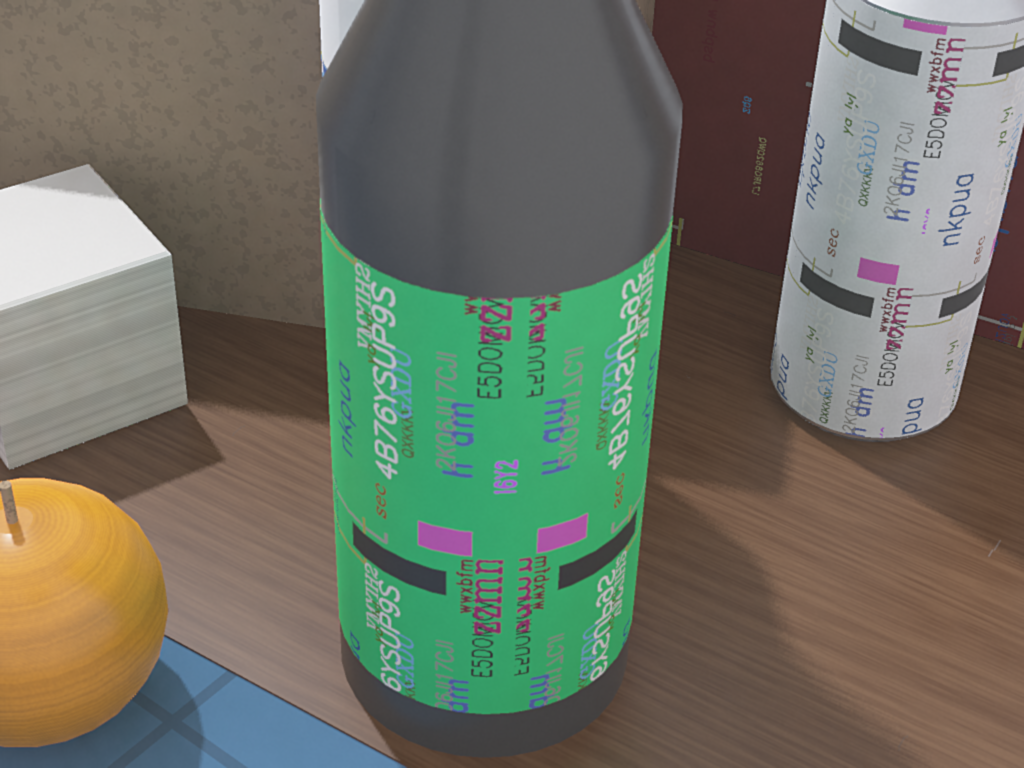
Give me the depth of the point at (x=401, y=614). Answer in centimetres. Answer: Looks like 37.8 cm.
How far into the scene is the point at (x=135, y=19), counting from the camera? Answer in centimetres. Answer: 47.2 cm.
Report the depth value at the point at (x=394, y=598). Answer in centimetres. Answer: 37.7 cm, roughly.
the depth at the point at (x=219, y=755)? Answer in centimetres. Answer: It's about 39.9 cm away.
